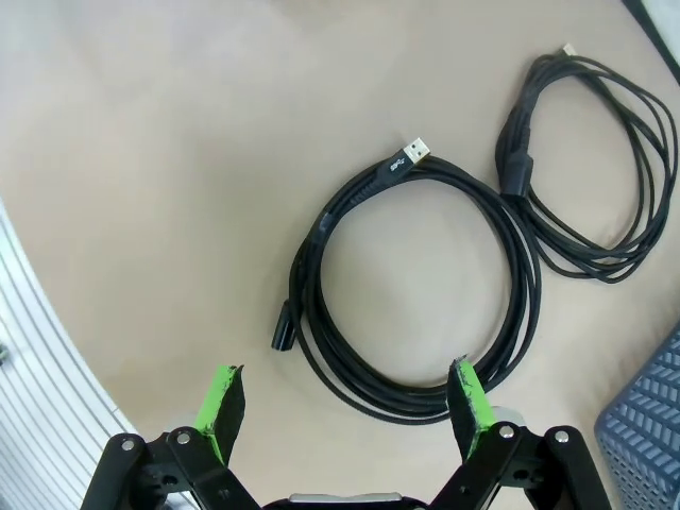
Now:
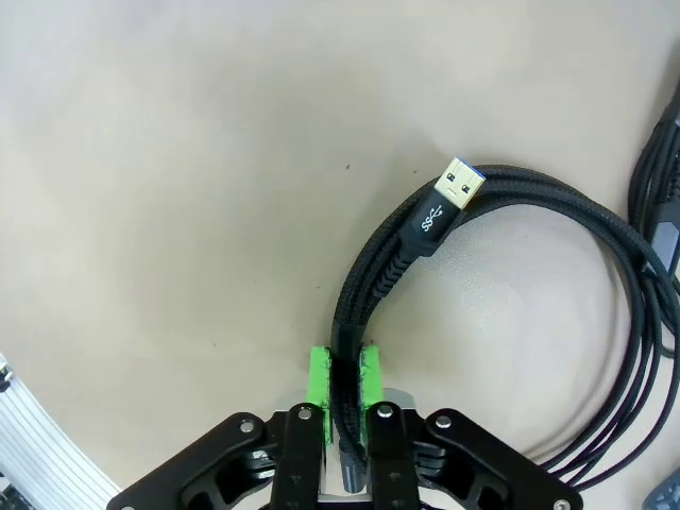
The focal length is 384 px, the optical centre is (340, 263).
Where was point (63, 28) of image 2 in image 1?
[147, 39]
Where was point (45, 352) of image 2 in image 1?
[83, 263]
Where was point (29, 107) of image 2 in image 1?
[114, 86]
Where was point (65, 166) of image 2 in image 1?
[139, 123]
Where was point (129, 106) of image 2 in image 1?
[192, 90]
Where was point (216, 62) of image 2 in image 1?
[249, 69]
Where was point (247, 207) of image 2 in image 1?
[261, 149]
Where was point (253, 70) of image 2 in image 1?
[270, 75]
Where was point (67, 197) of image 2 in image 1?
[136, 143]
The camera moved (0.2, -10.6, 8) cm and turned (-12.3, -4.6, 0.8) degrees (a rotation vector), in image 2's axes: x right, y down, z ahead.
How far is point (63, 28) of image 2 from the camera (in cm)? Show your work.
Match in image 1: (147, 39)
Lens distortion: too large to triangulate
Depth: about 12.9 cm
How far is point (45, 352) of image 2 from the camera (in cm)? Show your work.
Match in image 1: (83, 263)
Lens distortion: too large to triangulate
Depth: about 17.9 cm
